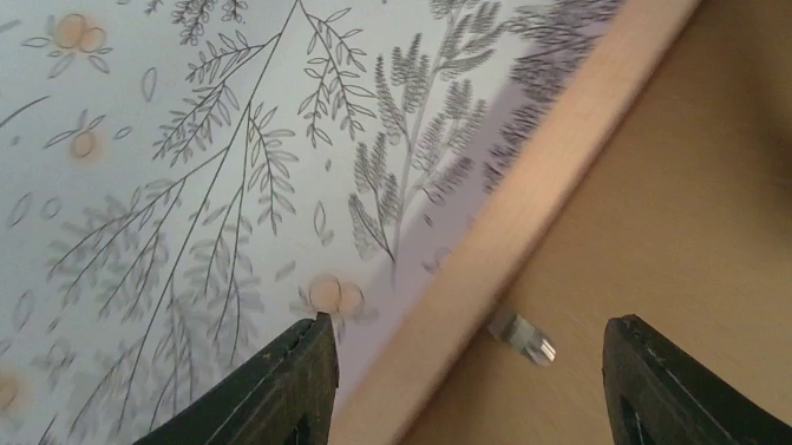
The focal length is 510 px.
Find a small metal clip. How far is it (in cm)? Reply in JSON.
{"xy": [510, 327], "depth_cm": 13.0}
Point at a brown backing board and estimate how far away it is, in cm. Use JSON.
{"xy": [378, 412], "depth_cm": 12.8}
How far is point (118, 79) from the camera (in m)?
0.170
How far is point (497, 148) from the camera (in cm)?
15.0
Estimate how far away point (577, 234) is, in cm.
13.3
